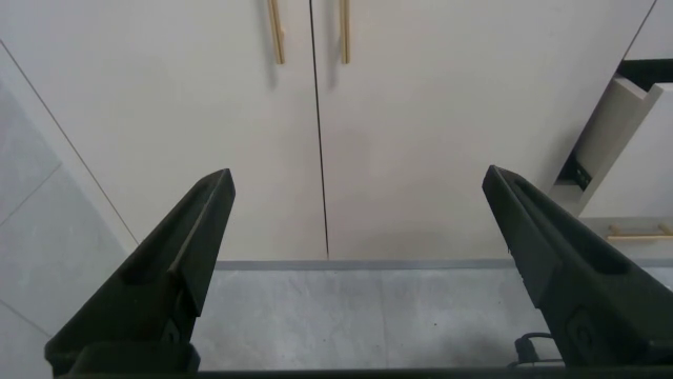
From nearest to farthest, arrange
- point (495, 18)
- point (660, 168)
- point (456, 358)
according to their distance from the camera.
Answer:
1. point (495, 18)
2. point (660, 168)
3. point (456, 358)

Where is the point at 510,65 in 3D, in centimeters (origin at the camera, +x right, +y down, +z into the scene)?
(22.9, -16.4, 43.9)

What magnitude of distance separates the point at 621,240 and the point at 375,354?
1.787ft

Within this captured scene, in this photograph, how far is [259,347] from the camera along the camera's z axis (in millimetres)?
693

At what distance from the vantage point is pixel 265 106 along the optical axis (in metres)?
0.479

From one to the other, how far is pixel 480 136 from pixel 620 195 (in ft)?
0.768

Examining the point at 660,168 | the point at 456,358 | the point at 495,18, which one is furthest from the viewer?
the point at 456,358

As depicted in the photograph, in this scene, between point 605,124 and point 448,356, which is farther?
point 448,356

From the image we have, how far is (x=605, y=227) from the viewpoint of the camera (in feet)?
2.171

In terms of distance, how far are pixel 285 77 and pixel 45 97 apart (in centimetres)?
33.8

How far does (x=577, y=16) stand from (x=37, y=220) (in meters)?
0.762

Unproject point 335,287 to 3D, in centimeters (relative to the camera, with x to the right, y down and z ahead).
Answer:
(0.5, 21.5, 77.5)

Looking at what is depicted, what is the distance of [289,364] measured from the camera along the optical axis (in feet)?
2.220

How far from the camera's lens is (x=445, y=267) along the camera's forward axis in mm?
807

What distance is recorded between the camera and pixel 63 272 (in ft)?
1.758

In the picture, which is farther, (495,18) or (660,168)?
(660,168)

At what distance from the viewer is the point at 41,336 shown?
50.4cm

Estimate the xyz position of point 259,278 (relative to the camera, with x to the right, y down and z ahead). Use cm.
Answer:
(-17.2, 19.8, 79.4)

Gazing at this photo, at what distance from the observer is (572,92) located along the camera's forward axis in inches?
18.34

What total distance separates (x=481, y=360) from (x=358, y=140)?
1.660 feet

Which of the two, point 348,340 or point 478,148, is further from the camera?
point 348,340

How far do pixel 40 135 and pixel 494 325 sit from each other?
34.29 inches

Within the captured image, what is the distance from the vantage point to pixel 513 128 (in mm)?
506
